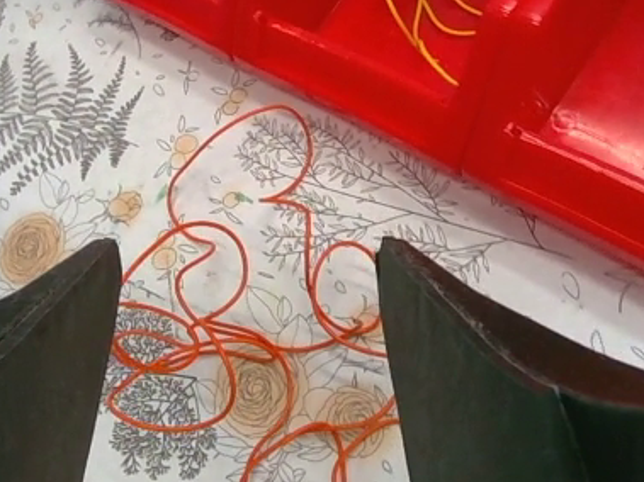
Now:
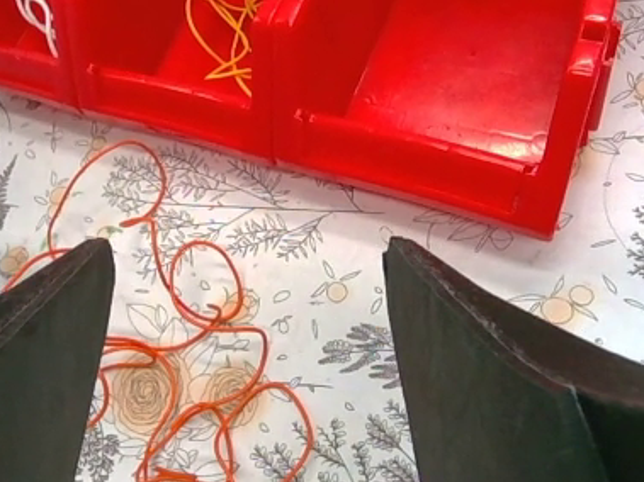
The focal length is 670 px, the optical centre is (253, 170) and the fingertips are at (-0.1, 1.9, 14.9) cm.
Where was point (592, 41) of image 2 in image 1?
out of view
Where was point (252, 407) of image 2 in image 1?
[376, 439]
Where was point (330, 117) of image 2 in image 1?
[541, 139]
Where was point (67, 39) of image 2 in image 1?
out of view
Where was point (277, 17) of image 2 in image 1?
[520, 10]
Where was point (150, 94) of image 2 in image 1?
[323, 60]
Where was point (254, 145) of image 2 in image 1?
[440, 148]
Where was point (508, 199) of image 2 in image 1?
out of view
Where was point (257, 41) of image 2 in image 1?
[484, 31]
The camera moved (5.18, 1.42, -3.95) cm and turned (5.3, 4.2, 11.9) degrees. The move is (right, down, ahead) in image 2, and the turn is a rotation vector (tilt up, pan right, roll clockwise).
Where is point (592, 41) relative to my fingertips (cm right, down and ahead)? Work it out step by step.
In image 1: out of view, so can't triangulate
Depth: about 22.1 cm
Right of the camera = (x - centre x) * depth / focal length = (592 - 253) * 22.1 / 670 = 11.2 cm
Down from the camera = (y - centre y) * depth / focal length = (41 - 170) * 22.1 / 670 = -4.3 cm
From the fingertips = (right, down, depth) - fingertips = (11.2, -4.3, 22.1) - (-0.1, 1.9, 14.9) = (11.3, -6.2, 7.2) cm
Is that point where the fingertips would close? no
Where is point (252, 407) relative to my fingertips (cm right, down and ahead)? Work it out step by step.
In image 1: (376, 439)
Lens distortion: small
With the camera's turn undone = (376, 439) rotated by (-5.3, -4.2, -11.9) degrees = (391, 482)
Shift in x = 391 - 252 = 139 px
Pixels from centre = 391 - 253 = 138 px
Depth = (focal length * move right - pixels from centre * move ahead) / shift = (670 * 5.18 - 138 * (-3.95)) / 139 = (3470.6 - (-545.1)) / 139 = 4015.7 / 139 = 28.9 cm
Right of the camera = (x - centre x) * depth / focal length = (252 - 253) * 28.9 / 670 = 0.0 cm
Down from the camera = (y - centre y) * depth / focal length = (407 - 170) * 28.9 / 670 = 10.2 cm
From the fingertips = (right, down, depth) - fingertips = (0.0, 10.2, 28.9) - (-0.1, 1.9, 14.9) = (0.1, 8.3, 14.0) cm
Is that point where the fingertips would close? no
